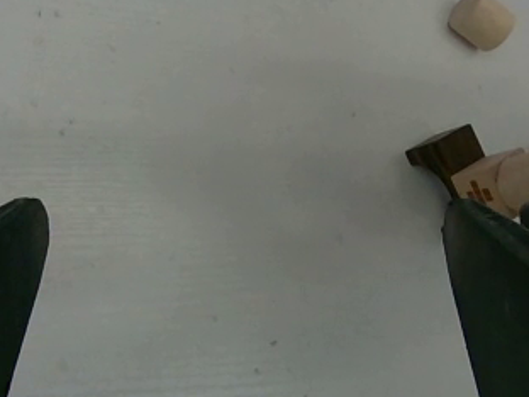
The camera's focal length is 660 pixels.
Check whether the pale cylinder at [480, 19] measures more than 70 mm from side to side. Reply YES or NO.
NO
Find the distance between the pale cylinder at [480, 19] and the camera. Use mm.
410 mm
